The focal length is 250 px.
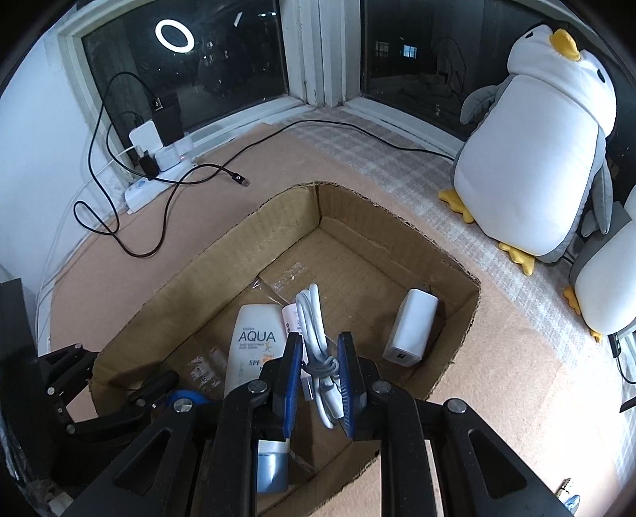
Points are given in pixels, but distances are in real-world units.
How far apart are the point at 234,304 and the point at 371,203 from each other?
0.144 meters

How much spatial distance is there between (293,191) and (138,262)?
0.218 metres

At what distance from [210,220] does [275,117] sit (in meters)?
0.292

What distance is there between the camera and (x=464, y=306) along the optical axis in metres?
0.156

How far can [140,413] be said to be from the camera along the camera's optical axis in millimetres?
113

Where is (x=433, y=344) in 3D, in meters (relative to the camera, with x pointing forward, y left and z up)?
(0.173, -0.090, -0.053)

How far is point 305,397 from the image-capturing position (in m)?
0.161

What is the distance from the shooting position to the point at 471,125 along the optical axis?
0.216 metres

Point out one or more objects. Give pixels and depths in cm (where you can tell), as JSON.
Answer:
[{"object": "white AQUA tube", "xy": [254, 341], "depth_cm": 16.7}, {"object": "white charger block", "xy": [413, 327], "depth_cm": 15.1}, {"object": "bundled white cable", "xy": [318, 350]}, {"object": "open cardboard box", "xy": [456, 274], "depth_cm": 15.1}]

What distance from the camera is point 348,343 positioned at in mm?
105

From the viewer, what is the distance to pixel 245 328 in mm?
174

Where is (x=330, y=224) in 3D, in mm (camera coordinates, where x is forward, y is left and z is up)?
(235, -11, 51)

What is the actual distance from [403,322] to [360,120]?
407 mm

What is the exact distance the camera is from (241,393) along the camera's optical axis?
0.234 feet

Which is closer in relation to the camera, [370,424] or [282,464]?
[370,424]

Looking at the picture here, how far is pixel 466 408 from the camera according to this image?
6.0cm

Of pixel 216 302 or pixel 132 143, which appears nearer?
pixel 216 302

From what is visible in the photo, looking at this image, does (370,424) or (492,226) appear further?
(492,226)
